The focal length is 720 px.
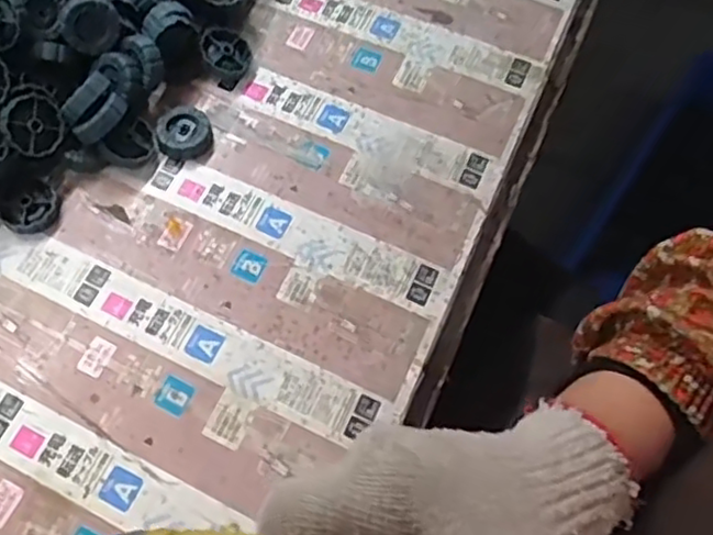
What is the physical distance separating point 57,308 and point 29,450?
89mm

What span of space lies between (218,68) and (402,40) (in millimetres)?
143

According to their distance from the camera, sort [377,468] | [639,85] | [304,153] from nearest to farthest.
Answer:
[377,468] < [304,153] < [639,85]

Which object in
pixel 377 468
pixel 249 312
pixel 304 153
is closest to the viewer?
pixel 377 468

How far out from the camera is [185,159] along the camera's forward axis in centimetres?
49.2

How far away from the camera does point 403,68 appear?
53.5cm

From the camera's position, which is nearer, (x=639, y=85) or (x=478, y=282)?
(x=478, y=282)

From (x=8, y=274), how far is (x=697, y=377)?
0.395 meters

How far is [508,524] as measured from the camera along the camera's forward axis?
0.287 m

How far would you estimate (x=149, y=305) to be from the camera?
0.449 metres

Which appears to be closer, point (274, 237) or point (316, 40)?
point (274, 237)

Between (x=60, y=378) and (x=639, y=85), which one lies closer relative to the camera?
(x=60, y=378)

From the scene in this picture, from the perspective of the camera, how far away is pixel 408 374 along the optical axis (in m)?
0.445

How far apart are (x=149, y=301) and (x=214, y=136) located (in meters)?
0.133

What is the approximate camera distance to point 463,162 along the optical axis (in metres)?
0.507

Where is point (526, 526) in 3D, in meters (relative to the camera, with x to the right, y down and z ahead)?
(0.064, 0.099, 0.288)

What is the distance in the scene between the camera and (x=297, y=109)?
0.520 metres

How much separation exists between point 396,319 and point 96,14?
284 mm

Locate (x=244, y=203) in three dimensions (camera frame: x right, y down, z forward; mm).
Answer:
(-77, -44, 485)

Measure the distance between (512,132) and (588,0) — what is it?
15.8cm

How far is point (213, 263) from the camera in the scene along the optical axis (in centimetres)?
46.5

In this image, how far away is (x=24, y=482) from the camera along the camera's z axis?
1.302 ft

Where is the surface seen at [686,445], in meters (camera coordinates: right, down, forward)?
(0.142, 0.077, 0.334)
